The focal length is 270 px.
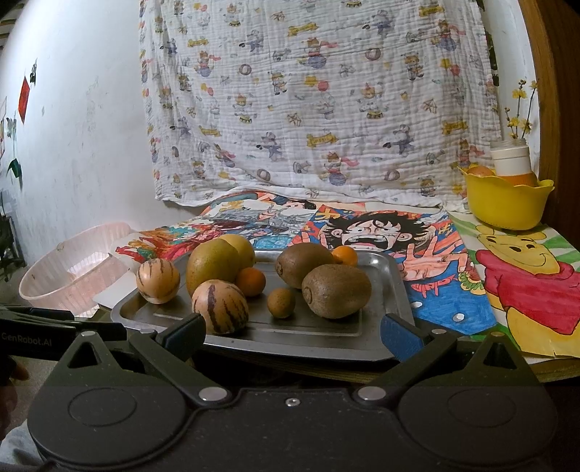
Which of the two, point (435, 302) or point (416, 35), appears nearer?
point (435, 302)

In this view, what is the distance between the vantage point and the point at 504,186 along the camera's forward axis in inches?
13.56

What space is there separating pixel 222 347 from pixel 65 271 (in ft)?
4.065

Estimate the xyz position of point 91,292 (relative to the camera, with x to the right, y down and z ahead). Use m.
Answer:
(-0.625, 0.130, 0.662)

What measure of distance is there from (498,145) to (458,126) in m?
0.137

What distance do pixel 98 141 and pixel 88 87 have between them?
0.944 ft

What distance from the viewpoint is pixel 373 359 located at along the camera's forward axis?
0.172 m

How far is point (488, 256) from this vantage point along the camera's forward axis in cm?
28.3

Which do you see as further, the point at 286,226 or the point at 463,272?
the point at 286,226

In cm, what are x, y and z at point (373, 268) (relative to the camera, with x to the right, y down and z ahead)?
(10.1, 2.2, 33.2)

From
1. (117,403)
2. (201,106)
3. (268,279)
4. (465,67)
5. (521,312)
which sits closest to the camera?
(117,403)

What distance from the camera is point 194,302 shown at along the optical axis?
22.7 cm

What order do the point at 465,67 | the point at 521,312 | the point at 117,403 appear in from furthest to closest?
1. the point at 465,67
2. the point at 521,312
3. the point at 117,403

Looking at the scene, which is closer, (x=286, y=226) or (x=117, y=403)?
(x=117, y=403)

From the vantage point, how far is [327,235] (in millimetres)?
452

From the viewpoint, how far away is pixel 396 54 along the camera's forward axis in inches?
17.64

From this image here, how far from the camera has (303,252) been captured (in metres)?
0.290

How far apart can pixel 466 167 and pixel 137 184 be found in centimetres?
104.5

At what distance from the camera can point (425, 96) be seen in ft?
1.536

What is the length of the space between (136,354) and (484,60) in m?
0.734

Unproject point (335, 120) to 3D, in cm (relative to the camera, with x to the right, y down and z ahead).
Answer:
(9.7, -29.3, 55.9)

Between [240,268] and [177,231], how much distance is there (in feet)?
0.871

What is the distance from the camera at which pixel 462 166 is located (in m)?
0.511
